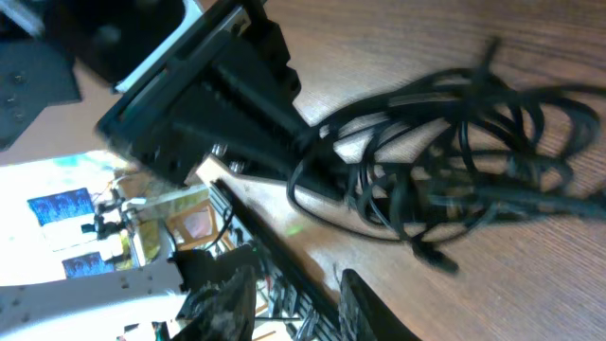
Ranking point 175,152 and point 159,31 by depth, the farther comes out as point 175,152.
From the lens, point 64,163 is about 225.6 cm away.
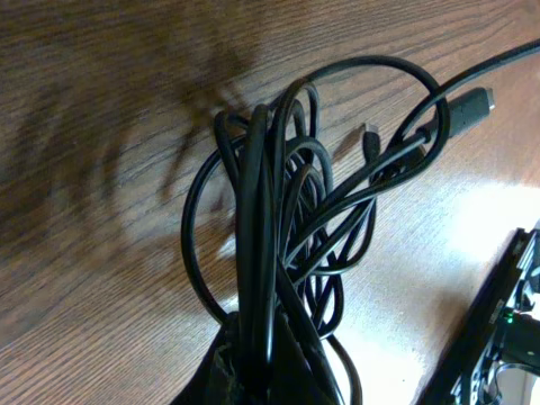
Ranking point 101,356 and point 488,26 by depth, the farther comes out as point 488,26.
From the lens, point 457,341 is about 42.5 cm away.
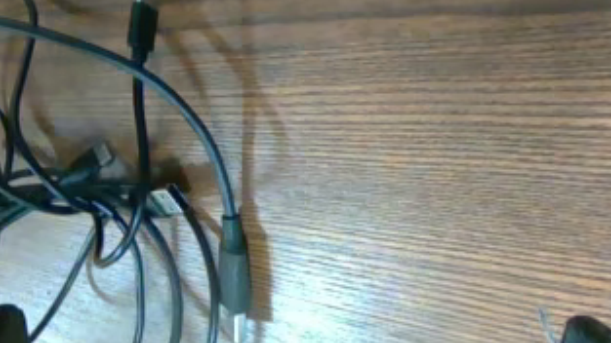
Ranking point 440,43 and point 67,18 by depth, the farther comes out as point 67,18.
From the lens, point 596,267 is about 16.3 cm away.
